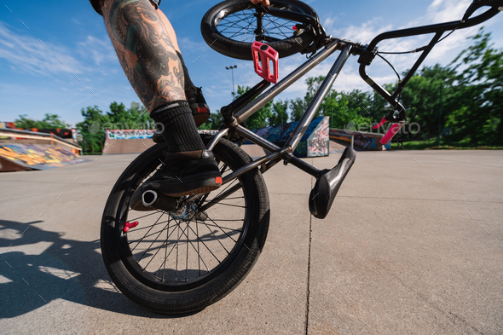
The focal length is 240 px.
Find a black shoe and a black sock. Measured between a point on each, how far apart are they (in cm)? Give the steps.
Black shoe: pixel (182, 176), depth ~ 67.8 cm
Black sock: pixel (177, 126), depth ~ 67.7 cm
Difference across the image ~ 14.1 cm
Depth difference = 67.8 - 67.7 = 0.1 cm
Total distance = sqrt(difference across the image**2 + depth difference**2) = sqrt(14.1**2 + 0.1**2) = 14.1 cm
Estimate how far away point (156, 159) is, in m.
0.836
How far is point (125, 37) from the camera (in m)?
0.655
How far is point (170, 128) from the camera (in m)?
0.668
